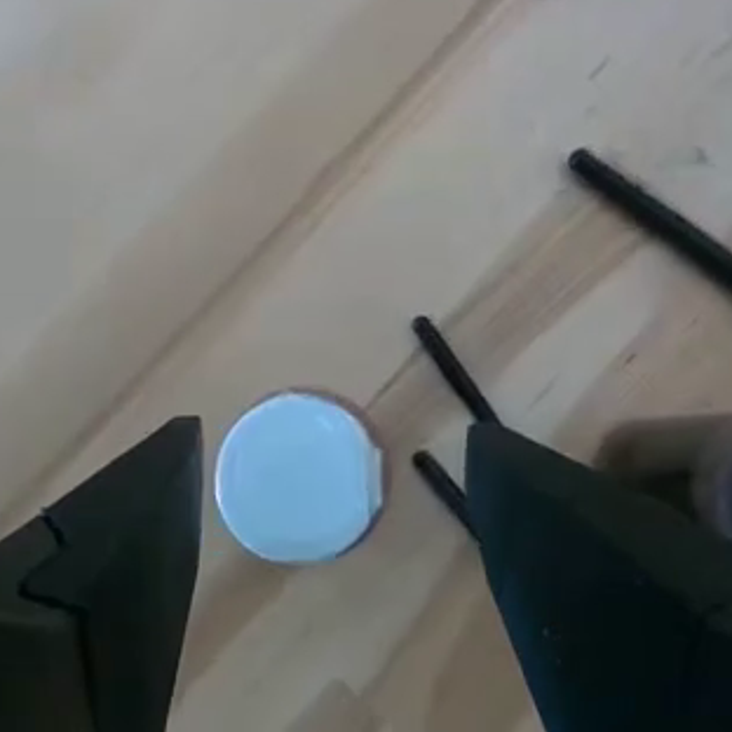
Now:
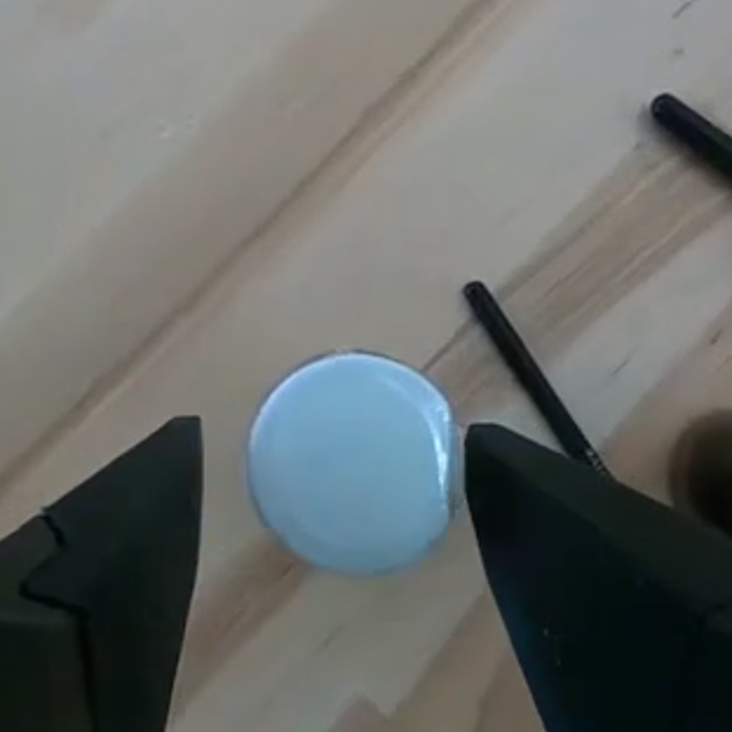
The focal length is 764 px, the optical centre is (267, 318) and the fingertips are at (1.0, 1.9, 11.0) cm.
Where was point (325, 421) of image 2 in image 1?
[274, 454]
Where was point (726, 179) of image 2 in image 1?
[634, 220]
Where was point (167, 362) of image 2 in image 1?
[158, 394]
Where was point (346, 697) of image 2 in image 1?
[324, 683]
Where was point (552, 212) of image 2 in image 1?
[487, 253]
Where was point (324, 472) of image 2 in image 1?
[275, 487]
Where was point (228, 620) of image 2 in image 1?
[218, 619]
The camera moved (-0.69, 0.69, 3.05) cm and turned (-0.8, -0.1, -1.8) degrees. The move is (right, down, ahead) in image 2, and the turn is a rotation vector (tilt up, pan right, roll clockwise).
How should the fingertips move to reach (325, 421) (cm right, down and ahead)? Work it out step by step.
Match in image 1: (274, 454)
Lens distortion: small
Without the rotation = (274, 454) rotated by (0.8, 0.1, 1.8) degrees = (271, 443)
Parallax in x = 271 − 325 = -54 px
Pixels from centre = 271 − 267 = 4 px
Depth = (focal length × move right − pixels from centre × move ahead) / parallax = (764 × (-0.69) − 4 × 3.05) / (-54) = (-527.16 − 12.2) / (-54) = -539.36 / (-54) = 10.0 cm
Right of the camera = (x − centre x) × depth / focal length = (325 − 267) × 10.0 / 764 = 0.8 cm
Down from the camera = (y − centre y) × depth / focal length = (421 − 318) × 10.0 / 764 = 1.3 cm
From the fingertips = (right, down, depth) − fingertips = (0.8, 1.3, 10.0) − (1.0, 1.9, 11.0) = (-0.2, -0.6, -1.0) cm
Between the fingers? yes
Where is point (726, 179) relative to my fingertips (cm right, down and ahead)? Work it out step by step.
Match in image 1: (634, 220)
Lens distortion: small
Without the rotation = (634, 220) rotated by (0.8, 0.1, 1.8) degrees = (639, 221)
Parallax in x = 639 − 726 = -87 px
Pixels from centre = 639 − 267 = 372 px
Depth = (focal length × move right − pixels from centre × move ahead) / parallax = (764 × (-0.69) − 372 × 3.05) / (-87) = (-527.16 − 1134.6) / (-87) = -1661.76 / (-87) = 19.1 cm
Right of the camera = (x − centre x) × depth / focal length = (726 − 267) × 19.1 / 764 = 11.5 cm
Down from the camera = (y − centre y) × depth / focal length = (179 − 318) × 19.1 / 764 = -3.5 cm
From the fingertips = (right, down, depth) − fingertips = (11.5, -3.5, 19.1) − (1.0, 1.9, 11.0) = (10.5, -5.4, 8.1) cm
Between the fingers? no
